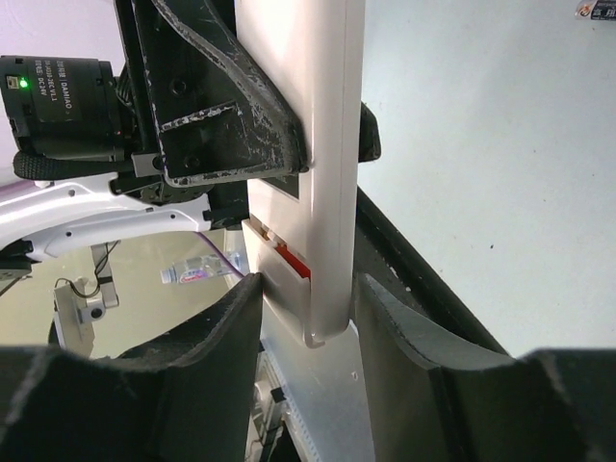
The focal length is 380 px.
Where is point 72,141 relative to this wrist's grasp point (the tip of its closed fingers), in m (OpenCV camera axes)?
(-0.132, -0.068, 0.058)

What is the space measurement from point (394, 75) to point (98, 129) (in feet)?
0.860

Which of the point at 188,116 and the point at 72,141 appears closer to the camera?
the point at 188,116

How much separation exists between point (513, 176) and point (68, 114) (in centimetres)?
28.5

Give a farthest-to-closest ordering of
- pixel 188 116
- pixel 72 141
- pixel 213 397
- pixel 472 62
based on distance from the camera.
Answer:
pixel 472 62 → pixel 72 141 → pixel 188 116 → pixel 213 397

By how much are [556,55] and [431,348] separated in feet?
0.791

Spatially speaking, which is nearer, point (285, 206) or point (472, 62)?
point (285, 206)

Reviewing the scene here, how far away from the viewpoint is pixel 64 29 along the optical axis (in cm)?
55.7

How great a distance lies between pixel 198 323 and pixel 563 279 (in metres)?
0.251

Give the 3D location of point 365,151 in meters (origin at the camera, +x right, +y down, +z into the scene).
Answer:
(0.016, -0.024, 0.110)

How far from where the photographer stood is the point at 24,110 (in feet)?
0.633

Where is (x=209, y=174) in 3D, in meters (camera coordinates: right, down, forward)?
(-0.036, -0.021, 0.133)

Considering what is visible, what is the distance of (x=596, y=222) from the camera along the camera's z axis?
8.90 inches

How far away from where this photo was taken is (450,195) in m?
0.321

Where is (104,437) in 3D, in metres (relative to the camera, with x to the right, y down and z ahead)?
(-0.023, 0.023, 0.041)

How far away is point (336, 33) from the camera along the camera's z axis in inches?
3.49

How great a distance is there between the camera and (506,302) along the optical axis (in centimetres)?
29.1

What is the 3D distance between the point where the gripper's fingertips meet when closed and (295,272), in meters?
0.028

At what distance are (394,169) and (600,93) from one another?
0.614ft

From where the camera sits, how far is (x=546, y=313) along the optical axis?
26.4 cm

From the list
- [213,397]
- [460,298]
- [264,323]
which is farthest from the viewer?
[264,323]

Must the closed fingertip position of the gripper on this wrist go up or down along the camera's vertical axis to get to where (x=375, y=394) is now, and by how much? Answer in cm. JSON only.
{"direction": "down", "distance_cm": 2.5}

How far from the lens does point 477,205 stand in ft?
0.981

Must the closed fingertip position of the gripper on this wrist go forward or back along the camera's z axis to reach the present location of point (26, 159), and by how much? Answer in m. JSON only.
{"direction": "forward", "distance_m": 0.052}

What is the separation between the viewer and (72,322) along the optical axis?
0.774 metres

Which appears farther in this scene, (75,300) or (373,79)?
(75,300)
